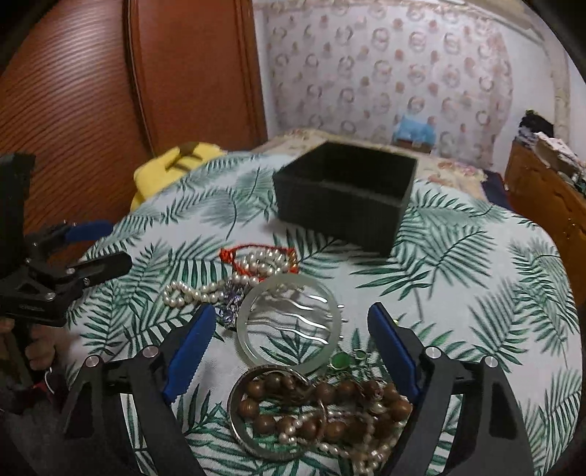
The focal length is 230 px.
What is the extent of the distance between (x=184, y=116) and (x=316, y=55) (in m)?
1.504

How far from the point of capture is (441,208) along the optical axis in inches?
9.66

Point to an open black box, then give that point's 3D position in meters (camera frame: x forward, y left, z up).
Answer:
(344, 197), at (0.183, -0.044, 0.041)

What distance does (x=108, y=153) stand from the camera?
1.915 ft

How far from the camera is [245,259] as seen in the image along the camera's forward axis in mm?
208

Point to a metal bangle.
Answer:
(234, 413)

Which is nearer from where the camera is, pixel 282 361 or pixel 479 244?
pixel 282 361

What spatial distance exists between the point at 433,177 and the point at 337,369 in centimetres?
111.8

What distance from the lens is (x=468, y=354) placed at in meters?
0.115

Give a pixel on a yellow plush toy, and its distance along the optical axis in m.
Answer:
(175, 161), 0.640 m

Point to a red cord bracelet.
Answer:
[256, 252]

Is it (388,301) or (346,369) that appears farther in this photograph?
(388,301)

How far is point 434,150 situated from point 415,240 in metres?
1.994

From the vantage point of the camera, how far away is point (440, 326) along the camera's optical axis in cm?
13.9

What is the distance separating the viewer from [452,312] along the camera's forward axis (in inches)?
5.69

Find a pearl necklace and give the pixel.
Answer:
[193,293]

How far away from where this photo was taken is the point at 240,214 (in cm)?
27.1

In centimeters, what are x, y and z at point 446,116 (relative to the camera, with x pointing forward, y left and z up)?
(134.8, -132.4, 112.2)

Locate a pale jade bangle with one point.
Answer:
[242, 322]

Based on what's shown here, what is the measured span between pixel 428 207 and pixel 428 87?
1921mm

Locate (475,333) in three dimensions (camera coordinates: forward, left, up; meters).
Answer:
(0.125, -0.147, -0.069)

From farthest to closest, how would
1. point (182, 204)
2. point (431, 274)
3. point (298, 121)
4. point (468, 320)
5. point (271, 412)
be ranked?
point (298, 121), point (182, 204), point (431, 274), point (468, 320), point (271, 412)

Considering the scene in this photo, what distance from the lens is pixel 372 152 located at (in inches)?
10.10
